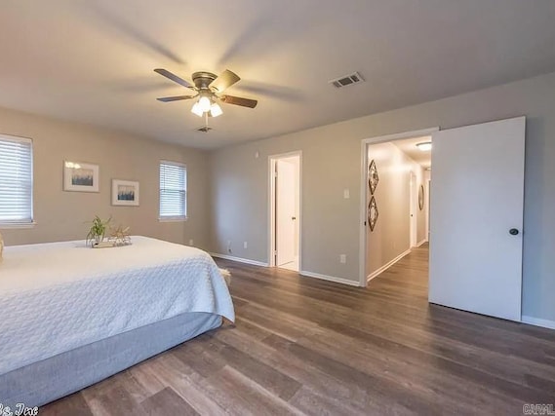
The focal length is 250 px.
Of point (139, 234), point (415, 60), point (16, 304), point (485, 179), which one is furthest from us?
point (139, 234)

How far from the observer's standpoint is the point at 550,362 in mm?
1909

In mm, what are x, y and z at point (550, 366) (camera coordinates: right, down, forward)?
(1949, 1136, 1862)

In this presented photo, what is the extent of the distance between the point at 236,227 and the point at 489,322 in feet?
13.2

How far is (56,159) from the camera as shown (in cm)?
362

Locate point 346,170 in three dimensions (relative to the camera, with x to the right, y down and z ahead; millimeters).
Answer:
(1018, -562, 3781)

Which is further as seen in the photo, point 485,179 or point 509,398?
point 485,179

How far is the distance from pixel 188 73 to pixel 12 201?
10.1 feet

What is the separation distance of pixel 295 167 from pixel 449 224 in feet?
9.85

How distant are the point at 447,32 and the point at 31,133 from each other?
4.82 m

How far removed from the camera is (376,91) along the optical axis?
109 inches

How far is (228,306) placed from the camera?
2303 mm

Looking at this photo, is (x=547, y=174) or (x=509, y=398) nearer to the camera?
(x=509, y=398)

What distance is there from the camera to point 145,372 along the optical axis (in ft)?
5.70

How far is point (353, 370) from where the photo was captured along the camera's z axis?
5.87ft

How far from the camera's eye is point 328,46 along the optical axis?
199 centimetres

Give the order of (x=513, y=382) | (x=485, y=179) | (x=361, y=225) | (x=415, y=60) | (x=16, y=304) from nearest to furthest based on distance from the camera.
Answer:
(x=16, y=304), (x=513, y=382), (x=415, y=60), (x=485, y=179), (x=361, y=225)

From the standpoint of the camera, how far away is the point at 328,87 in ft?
8.74

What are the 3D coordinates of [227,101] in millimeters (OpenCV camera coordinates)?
(-485, -1032, 2458)

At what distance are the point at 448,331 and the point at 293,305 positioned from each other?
4.91 ft

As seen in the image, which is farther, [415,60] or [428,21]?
[415,60]

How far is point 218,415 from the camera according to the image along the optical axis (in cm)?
139

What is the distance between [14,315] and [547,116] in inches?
172
